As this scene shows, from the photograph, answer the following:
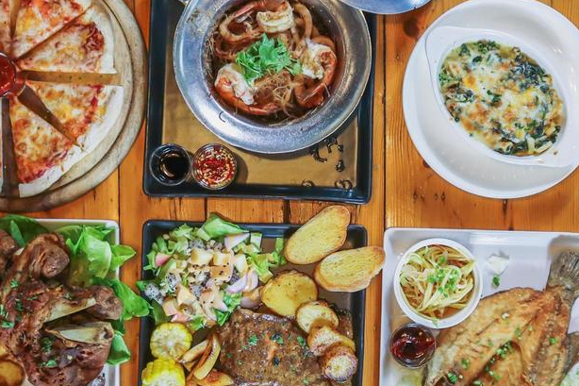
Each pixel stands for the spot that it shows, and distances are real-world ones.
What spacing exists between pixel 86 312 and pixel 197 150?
1.93 ft

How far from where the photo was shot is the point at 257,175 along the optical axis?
2.41m

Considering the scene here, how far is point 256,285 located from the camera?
2.37 m

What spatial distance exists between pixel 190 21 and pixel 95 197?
24.4 inches

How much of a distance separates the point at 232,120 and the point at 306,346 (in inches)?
28.0

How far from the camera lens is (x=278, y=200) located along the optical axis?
242cm

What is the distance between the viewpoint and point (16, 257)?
217cm

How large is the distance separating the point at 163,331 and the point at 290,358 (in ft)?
1.28

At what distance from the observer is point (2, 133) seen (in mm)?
2339

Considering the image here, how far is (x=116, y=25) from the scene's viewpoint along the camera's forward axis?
2.38 meters

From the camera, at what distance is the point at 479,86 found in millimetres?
2378

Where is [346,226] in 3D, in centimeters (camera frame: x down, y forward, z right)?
(10, 238, 17)

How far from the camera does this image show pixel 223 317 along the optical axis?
2.34m

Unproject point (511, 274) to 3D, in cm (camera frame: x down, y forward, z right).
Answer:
(25, 246, 69)

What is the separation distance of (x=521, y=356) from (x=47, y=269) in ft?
4.55

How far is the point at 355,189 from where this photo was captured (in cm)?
241

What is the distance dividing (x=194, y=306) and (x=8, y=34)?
1005mm

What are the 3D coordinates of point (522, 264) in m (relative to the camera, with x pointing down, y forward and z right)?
(0.22, 2.46, 0.72)
